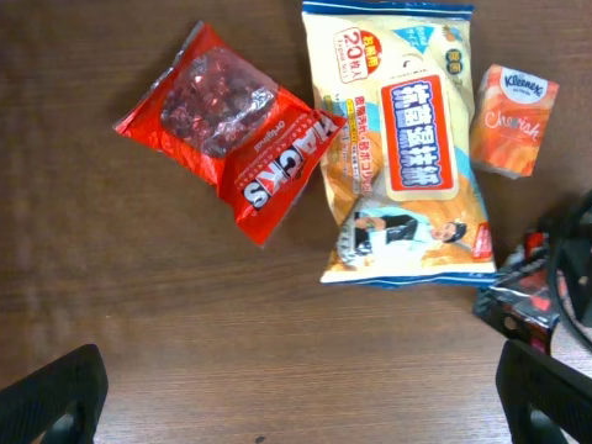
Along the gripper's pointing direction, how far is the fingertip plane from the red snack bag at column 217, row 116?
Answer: 9 in
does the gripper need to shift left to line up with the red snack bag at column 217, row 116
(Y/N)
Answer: Y
